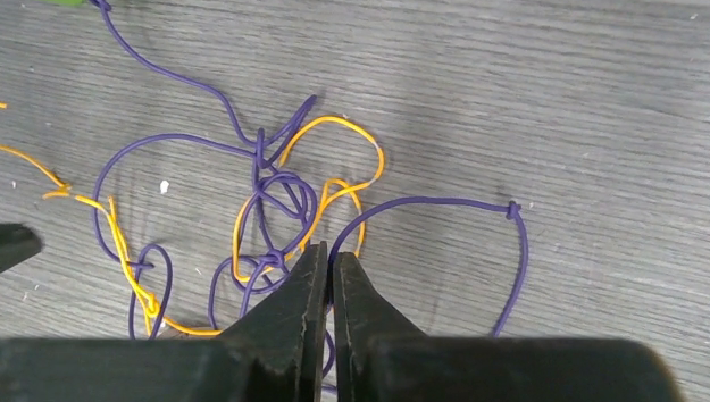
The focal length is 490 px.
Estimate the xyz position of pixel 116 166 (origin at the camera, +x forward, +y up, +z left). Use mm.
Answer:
(203, 15, 101)

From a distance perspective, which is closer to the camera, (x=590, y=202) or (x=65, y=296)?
(x=590, y=202)

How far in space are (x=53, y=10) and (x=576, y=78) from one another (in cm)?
20.1

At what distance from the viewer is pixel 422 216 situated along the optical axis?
17.5 centimetres

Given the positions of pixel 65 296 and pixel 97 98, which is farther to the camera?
pixel 65 296

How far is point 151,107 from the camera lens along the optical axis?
193mm

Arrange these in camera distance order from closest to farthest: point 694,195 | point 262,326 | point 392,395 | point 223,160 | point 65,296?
point 392,395
point 262,326
point 694,195
point 223,160
point 65,296

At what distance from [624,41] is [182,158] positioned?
16.0 cm

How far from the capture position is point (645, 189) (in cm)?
15.6

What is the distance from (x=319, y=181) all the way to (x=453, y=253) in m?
0.055

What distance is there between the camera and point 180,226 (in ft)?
0.660

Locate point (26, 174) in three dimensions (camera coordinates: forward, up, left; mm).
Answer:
(216, 12, 149)

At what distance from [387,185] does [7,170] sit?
0.177m

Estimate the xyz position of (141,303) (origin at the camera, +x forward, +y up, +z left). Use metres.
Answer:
(0.210, -0.045, 0.093)

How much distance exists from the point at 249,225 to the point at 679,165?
0.487 ft

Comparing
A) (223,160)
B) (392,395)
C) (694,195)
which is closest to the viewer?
(392,395)

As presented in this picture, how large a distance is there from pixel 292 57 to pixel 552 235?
10.9 cm

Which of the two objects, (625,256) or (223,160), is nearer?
(625,256)

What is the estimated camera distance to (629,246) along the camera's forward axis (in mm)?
160

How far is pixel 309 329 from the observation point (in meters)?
0.087

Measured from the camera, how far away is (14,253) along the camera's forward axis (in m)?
0.140

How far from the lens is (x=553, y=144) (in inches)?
6.30

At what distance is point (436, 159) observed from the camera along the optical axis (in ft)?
0.558
